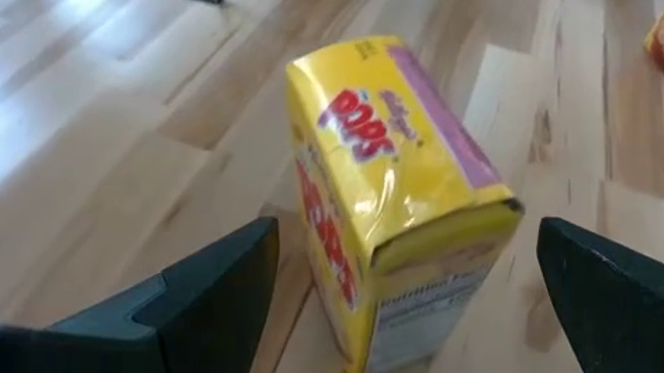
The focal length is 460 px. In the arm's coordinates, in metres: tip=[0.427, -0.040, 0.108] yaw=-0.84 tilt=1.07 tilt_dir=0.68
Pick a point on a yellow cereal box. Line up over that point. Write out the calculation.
Yellow cereal box: at (391, 207)
Where the gripper would land: (415, 239)
Offset right in the picture ≈ -0.006 m
Offset up in the picture ≈ 0.004 m
Picture right, in the arm's axes = (cos(yaw), sin(yaw)) = (cos(-0.84), sin(-0.84)) = (0.667, -0.745)
Picture up, in the arm's axes = (-sin(yaw), cos(yaw)) = (0.745, 0.667)
Move = offset right × picture right + offset up × picture up = -0.006 × (0.667, -0.745) + 0.004 × (0.745, 0.667) = (-0.001, 0.007) m
Goal = tip + move = (0.427, -0.040) + (-0.001, 0.007) = (0.426, -0.033) m
Length of the move = √((-0.001)² + 0.007²) = 0.007 m
Lined up before the move (within 0.02 m)? 0.007 < 0.02, so yes
